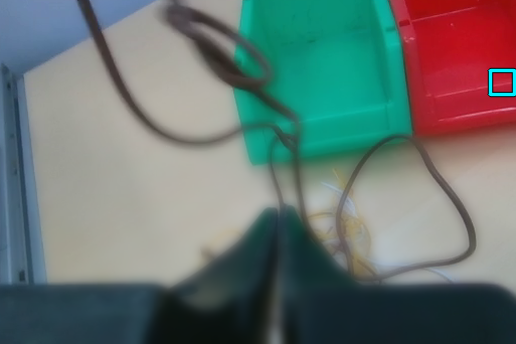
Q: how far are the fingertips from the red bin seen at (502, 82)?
197 millimetres

